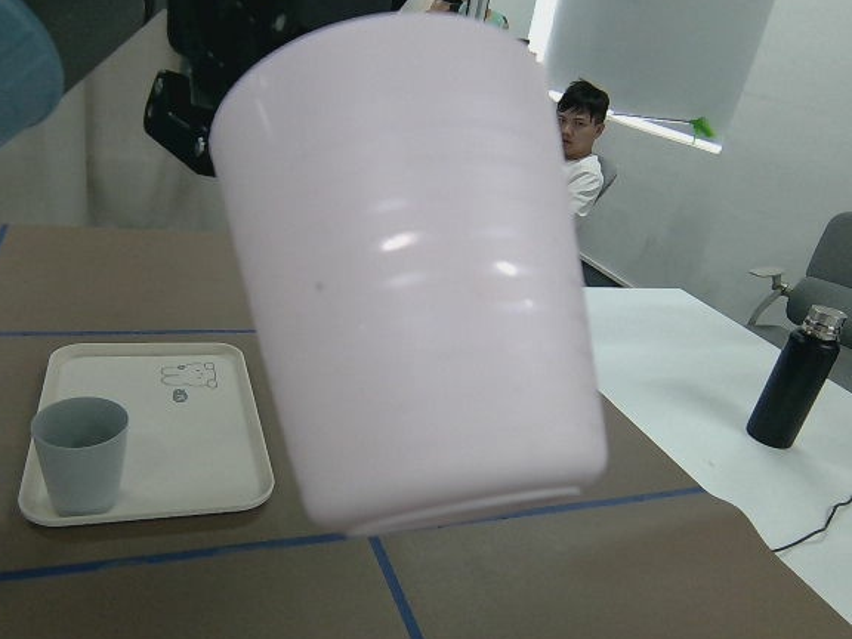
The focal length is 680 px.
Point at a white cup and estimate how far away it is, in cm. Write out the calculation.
Pixel: (77, 432)
Opposite edges: (79, 397), (79, 514)
Span in the image = 514 - 397 = 117 px
True span ≈ 10.1 cm
Distance from the camera = focal length × true span / span in the image = 680 × 10.1 / 117 = 58.7 cm
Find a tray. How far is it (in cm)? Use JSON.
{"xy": [195, 450], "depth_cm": 70.0}
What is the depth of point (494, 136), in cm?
16.4
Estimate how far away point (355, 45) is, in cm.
16.0
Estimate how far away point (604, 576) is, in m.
0.626
